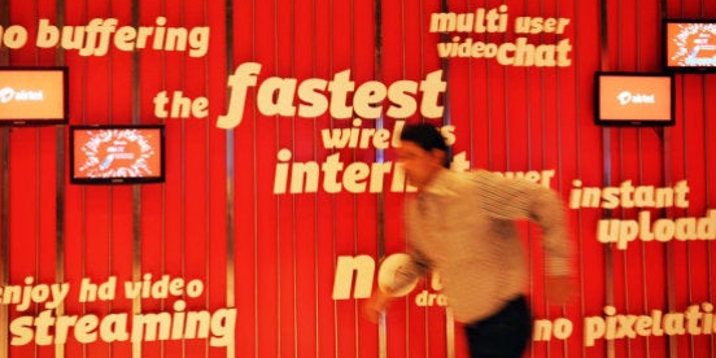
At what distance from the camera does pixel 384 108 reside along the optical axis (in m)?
3.91

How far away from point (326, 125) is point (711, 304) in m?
2.83

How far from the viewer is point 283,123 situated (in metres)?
3.86

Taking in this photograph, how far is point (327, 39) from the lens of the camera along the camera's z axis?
3.91m

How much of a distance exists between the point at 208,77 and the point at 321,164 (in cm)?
88

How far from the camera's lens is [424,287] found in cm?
392

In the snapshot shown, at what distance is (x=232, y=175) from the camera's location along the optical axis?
12.5 ft

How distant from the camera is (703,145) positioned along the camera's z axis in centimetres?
415

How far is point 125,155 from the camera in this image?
363 cm

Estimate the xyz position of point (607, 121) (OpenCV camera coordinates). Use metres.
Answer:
(1.59, -0.37, 3.95)

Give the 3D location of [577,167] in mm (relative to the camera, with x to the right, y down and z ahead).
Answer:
(1437, -72, 4044)

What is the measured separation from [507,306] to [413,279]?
435 mm

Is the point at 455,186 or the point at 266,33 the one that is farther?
the point at 266,33

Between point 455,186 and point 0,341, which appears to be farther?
point 0,341

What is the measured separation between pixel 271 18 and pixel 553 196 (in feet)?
7.58

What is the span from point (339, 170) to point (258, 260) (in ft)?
2.45

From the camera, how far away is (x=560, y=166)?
4.03 metres

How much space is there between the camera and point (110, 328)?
12.2 ft

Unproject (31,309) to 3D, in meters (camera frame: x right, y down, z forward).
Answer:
(-1.95, 0.78, 3.69)

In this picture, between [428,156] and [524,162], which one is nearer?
[428,156]

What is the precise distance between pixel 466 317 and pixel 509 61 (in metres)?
2.25
